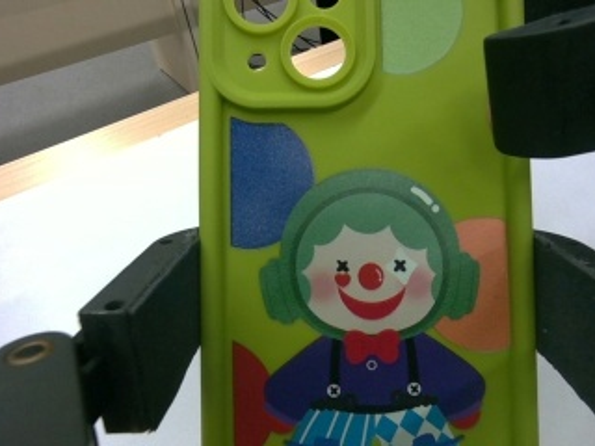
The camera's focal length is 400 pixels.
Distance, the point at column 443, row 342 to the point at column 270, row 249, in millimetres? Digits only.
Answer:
40
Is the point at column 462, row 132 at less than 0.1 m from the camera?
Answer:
yes
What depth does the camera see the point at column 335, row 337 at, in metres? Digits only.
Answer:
0.081
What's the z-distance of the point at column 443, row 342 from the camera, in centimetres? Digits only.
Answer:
7.9
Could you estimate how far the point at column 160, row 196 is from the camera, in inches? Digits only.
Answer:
12.2
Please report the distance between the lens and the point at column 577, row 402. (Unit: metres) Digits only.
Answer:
0.173
